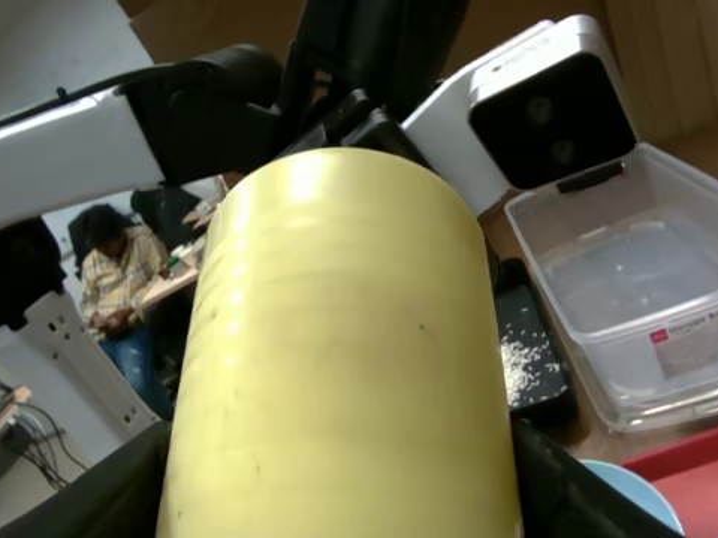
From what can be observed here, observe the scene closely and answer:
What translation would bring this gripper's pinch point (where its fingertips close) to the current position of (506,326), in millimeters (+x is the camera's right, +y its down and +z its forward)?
(189, 38, 524)

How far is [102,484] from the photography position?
65 millimetres

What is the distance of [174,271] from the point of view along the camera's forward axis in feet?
6.79

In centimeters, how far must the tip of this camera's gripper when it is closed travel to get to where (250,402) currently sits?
3.0

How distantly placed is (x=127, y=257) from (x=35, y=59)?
1301mm

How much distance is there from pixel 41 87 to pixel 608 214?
9.744 feet

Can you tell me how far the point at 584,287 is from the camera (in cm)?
60.2

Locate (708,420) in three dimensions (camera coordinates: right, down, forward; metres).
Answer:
(0.283, 0.123, 0.401)

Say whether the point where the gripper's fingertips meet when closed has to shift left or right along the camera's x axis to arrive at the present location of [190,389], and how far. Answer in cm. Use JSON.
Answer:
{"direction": "left", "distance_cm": 2.5}

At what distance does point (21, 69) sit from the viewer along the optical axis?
8.234 ft

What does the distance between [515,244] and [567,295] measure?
16.9 cm

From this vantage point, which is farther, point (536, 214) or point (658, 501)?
point (536, 214)

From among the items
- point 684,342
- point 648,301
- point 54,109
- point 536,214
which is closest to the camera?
point 54,109

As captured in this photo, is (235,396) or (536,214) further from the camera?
(536,214)

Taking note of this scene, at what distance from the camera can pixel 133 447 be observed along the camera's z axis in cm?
7.7

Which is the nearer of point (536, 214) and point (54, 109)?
point (54, 109)

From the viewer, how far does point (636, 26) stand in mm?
732

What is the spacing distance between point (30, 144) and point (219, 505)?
0.28 m

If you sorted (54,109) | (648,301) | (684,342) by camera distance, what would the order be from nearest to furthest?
1. (54,109)
2. (684,342)
3. (648,301)

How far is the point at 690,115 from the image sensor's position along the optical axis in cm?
76.7

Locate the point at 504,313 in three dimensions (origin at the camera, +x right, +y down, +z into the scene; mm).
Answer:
(190, 58, 640)

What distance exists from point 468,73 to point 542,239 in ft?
1.83

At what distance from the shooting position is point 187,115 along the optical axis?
24.2 centimetres

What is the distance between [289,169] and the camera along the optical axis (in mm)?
94

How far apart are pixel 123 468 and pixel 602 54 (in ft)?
0.52

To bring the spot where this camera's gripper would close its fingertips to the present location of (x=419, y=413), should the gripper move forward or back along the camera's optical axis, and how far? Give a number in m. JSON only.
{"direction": "back", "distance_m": 0.023}

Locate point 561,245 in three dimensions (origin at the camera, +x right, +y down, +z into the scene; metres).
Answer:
(0.279, -0.032, 0.678)
